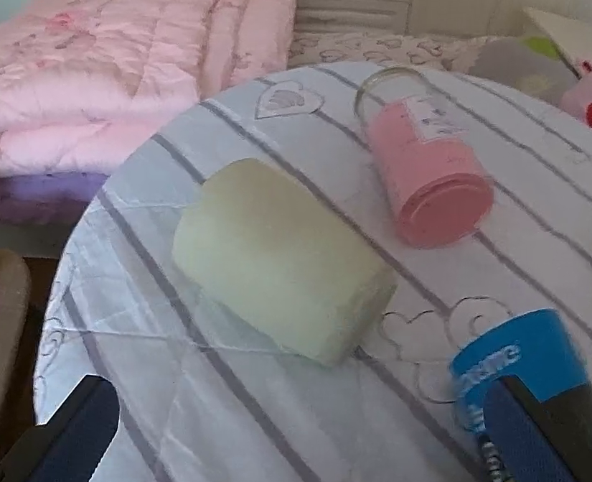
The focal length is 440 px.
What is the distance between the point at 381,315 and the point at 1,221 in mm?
1082

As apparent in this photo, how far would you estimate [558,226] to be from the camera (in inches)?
11.80

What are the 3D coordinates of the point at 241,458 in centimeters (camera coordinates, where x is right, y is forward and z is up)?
(-2.7, 19.6, -10.5)

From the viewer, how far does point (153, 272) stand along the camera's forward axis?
269 millimetres

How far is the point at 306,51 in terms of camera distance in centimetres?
136.9

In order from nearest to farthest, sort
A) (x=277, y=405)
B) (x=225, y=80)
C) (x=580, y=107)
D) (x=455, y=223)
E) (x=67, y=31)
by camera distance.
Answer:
(x=277, y=405)
(x=455, y=223)
(x=580, y=107)
(x=225, y=80)
(x=67, y=31)

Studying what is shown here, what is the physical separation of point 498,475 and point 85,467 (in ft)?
0.570

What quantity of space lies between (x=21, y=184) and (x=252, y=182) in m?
0.882

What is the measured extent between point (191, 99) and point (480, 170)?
631mm

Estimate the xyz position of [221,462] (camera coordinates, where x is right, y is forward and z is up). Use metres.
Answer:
(-0.036, 0.194, -0.107)

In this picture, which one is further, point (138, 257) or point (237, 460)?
point (138, 257)

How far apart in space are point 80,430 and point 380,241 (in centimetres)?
23.4

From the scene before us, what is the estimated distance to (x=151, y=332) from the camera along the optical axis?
24.2 centimetres

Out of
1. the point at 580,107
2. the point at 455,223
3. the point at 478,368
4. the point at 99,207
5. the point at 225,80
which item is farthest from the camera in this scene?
the point at 225,80

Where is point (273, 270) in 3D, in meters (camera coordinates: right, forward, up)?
(-0.011, 0.206, -0.014)

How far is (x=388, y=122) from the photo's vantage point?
11.43 inches

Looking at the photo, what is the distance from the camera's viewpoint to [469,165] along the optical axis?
0.824 ft

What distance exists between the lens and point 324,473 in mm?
191

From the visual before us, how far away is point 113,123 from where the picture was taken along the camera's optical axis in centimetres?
78.1

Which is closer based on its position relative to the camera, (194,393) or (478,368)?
(478,368)

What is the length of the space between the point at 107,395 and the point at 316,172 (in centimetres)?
25.5

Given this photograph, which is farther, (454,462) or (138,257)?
(138,257)

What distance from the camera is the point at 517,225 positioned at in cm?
30.0
